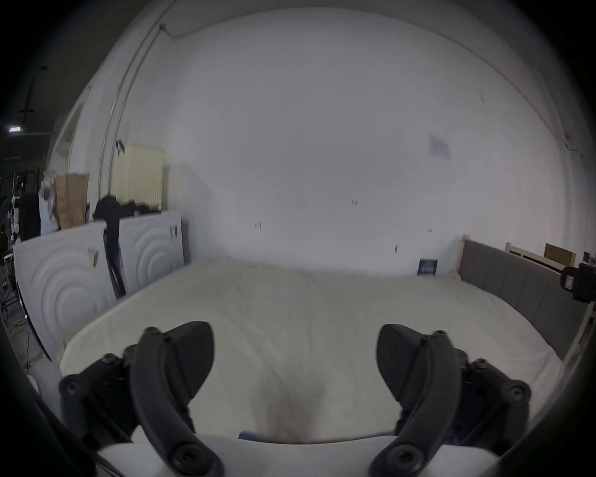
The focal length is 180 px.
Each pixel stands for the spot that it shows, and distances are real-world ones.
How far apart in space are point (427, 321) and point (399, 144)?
111.2 centimetres

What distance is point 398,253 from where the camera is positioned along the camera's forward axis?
1.146m

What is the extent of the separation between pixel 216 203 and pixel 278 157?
567 mm

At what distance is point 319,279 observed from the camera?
39.99 inches

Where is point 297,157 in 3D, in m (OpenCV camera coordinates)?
(-0.005, -0.539, 1.119)

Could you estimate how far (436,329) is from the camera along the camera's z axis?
51.1 centimetres

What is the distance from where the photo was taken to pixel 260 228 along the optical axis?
4.041 feet

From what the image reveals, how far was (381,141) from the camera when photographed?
3.373 ft

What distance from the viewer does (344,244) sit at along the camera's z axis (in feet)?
3.873

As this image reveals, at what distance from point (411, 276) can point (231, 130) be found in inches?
66.36

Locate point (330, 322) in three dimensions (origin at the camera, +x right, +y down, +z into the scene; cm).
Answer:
(12.0, 31.2, 61.2)

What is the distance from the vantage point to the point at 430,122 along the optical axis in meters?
0.933

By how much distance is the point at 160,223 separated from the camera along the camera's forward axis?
942 mm

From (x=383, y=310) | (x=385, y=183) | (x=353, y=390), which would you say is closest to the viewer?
(x=353, y=390)

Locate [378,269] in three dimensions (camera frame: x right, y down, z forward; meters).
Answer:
(0.575, 0.216, 1.180)

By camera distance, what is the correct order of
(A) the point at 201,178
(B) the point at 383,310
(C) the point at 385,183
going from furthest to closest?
(A) the point at 201,178, (C) the point at 385,183, (B) the point at 383,310

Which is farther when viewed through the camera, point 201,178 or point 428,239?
point 201,178

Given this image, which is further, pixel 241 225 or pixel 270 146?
pixel 241 225

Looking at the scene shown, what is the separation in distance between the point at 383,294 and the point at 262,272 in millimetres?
700

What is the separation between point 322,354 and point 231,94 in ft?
5.654

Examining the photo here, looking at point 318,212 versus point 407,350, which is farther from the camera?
point 318,212

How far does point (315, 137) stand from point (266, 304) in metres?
1.053

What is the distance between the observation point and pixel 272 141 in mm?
1115
